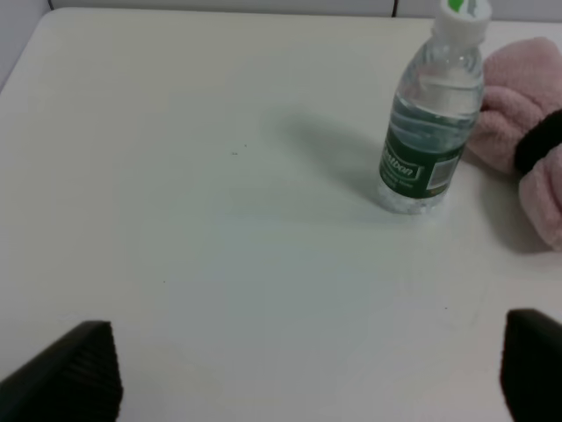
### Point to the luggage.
Not in frame.

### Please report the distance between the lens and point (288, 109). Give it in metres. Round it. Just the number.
0.55

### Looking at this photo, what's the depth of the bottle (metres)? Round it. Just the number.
0.39

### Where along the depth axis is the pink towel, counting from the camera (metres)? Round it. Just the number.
0.45

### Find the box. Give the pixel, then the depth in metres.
Box not found.

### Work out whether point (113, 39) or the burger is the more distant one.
Burger not found.

